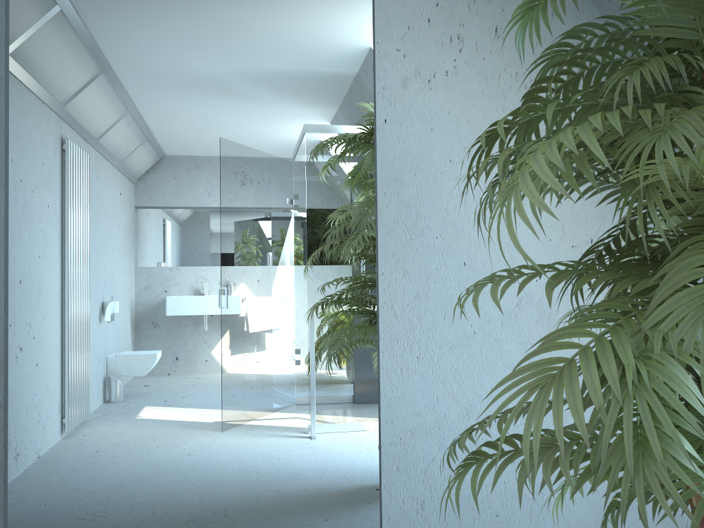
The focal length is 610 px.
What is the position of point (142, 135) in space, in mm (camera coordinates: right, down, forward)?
(-632, -387, 1841)

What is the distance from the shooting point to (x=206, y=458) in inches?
72.6

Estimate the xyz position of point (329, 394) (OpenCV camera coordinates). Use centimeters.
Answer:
(-7, 41, 192)

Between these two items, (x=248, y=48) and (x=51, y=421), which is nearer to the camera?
(x=51, y=421)

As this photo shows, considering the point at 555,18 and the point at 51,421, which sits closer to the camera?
the point at 51,421

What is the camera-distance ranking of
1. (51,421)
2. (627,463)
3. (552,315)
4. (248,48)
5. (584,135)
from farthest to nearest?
(552,315), (248,48), (51,421), (584,135), (627,463)

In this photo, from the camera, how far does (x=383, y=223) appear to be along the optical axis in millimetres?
1946

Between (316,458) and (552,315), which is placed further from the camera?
(552,315)

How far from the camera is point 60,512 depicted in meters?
1.77

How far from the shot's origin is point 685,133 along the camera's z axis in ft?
2.41

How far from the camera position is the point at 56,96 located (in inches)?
71.0

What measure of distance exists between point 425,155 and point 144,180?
882 mm

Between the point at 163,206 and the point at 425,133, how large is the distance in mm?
857

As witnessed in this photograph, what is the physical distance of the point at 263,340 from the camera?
189 centimetres

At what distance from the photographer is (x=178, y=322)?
1844 millimetres

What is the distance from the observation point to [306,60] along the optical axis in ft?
6.35

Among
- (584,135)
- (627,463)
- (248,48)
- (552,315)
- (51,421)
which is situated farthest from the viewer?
(552,315)

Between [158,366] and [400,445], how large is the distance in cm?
79

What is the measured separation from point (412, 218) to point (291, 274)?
0.43 metres

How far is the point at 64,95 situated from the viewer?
181 centimetres

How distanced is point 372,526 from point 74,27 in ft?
5.83

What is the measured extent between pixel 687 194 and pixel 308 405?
51.9 inches

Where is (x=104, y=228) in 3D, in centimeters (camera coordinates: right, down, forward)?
(-74, -11, 181)
